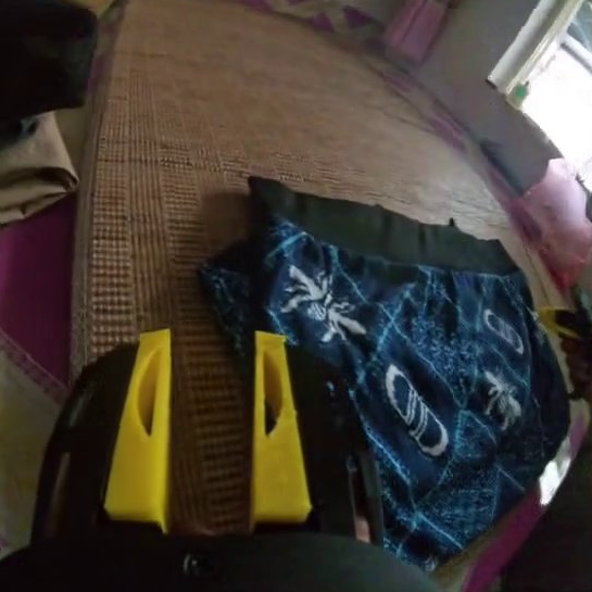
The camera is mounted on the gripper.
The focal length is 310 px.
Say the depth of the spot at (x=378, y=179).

Approx. 0.567m.

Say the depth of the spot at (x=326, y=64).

Approx. 0.978m.

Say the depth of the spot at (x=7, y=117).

Approx. 0.139m.

